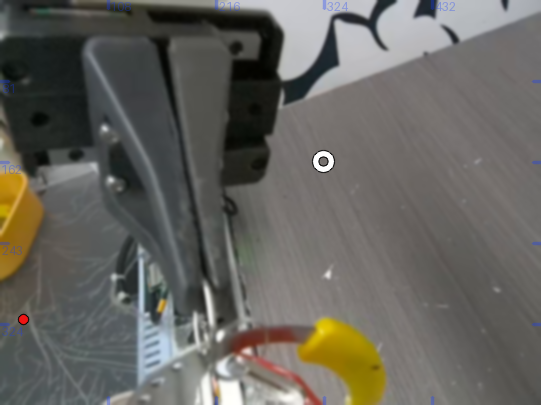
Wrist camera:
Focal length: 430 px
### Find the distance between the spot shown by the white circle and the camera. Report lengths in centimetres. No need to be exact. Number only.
61

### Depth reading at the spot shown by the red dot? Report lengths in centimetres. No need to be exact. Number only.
56

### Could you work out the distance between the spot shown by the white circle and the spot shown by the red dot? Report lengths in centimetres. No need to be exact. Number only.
44

